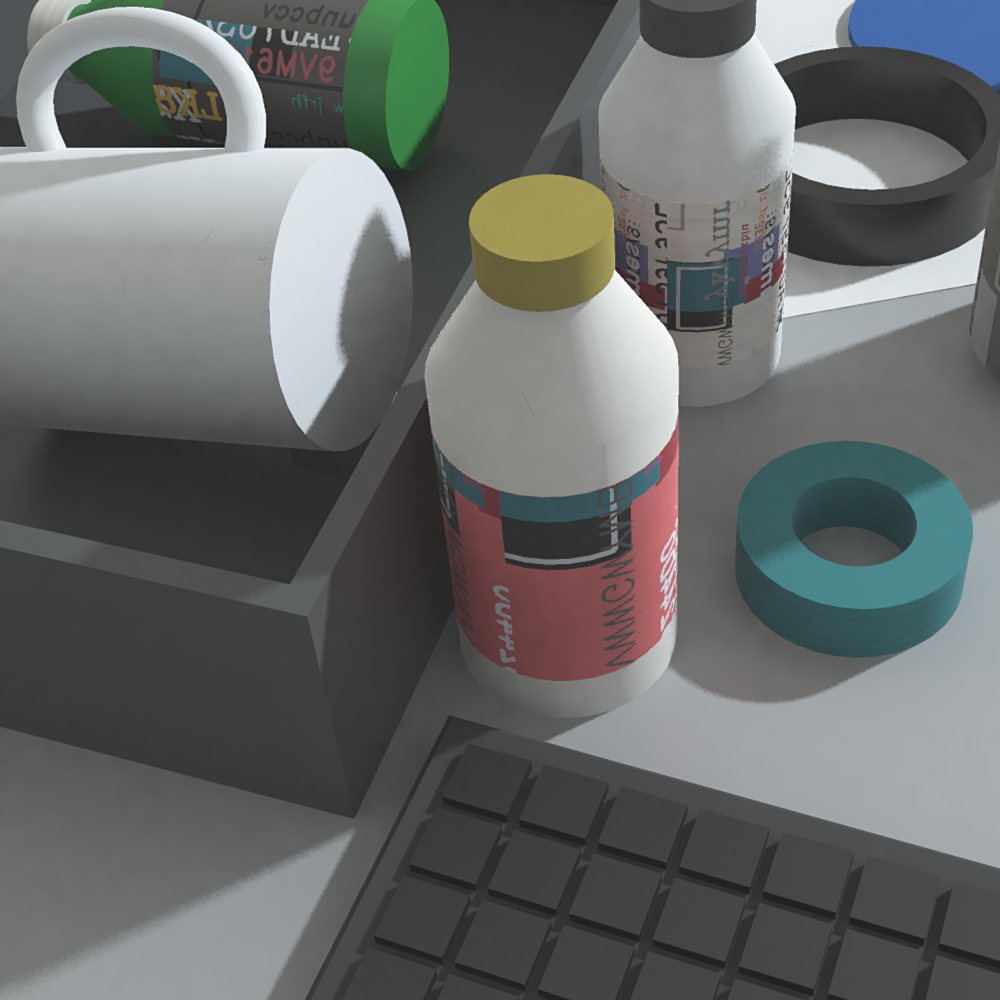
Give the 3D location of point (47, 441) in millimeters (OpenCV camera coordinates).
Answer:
(-135, -17, 508)

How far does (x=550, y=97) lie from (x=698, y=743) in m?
0.29

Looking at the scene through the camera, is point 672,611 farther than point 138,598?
Yes

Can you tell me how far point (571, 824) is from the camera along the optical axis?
15.18 inches

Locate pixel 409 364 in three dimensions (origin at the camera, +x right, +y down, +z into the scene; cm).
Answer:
(-2.8, -4.1, 52.1)

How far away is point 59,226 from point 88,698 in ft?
0.40

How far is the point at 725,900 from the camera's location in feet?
1.21

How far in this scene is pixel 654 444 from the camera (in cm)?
37.4

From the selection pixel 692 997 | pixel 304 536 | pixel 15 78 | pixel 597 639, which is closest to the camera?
pixel 692 997

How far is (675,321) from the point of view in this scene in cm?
48.1

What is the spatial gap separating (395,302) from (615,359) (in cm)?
12.8

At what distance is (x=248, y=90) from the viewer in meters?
0.44

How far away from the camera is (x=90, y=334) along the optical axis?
43.5cm

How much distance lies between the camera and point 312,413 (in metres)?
0.44

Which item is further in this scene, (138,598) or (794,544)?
(794,544)

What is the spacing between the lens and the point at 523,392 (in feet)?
1.18

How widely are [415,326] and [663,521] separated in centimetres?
16.3

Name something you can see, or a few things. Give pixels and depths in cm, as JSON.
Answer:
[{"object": "bottle", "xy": [703, 189], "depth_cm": 44.8}]
